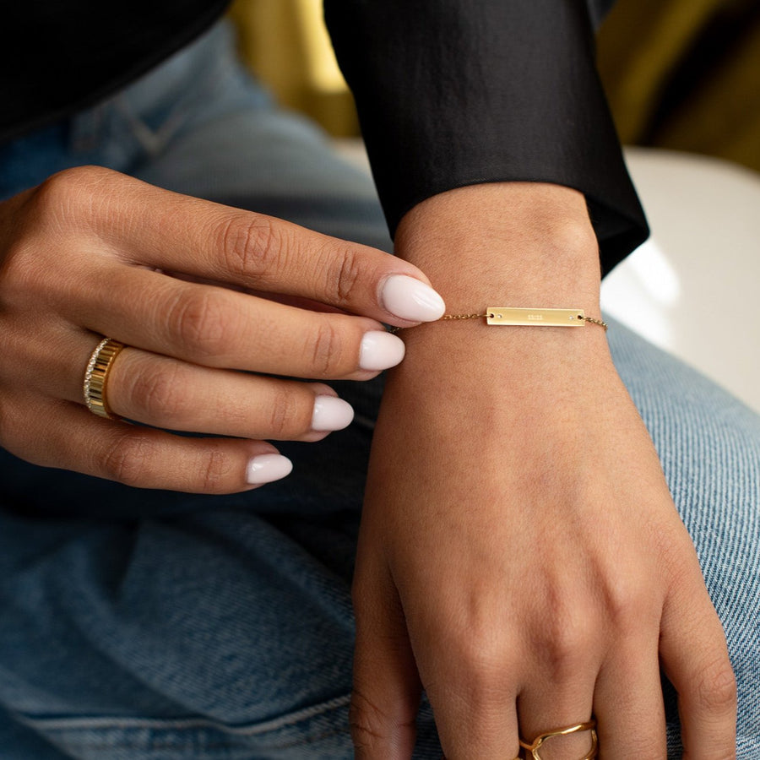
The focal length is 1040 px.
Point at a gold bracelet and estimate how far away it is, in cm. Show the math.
Position in the image: (529, 317)
Opposite edges: (393, 330), (605, 322)
Apparent size = sqrt((605 - 393)^2 + (330 - 322)^2) = 212 px
Actual size: about 5.6 cm
Depth = focal length * actual size / apparent size = 1040 * 5.6 / 212 = 27.5 cm
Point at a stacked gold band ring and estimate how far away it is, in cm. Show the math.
Position in the image: (100, 377)
Opposite edges: (95, 414), (105, 338)
Apparent size = sqrt((105 - 95)^2 + (414 - 338)^2) = 77 px
Actual size: about 1.9 cm
Depth = focal length * actual size / apparent size = 1040 * 1.9 / 77 = 25.7 cm
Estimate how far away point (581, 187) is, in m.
0.30
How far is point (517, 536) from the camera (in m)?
0.26
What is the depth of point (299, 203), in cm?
37.9
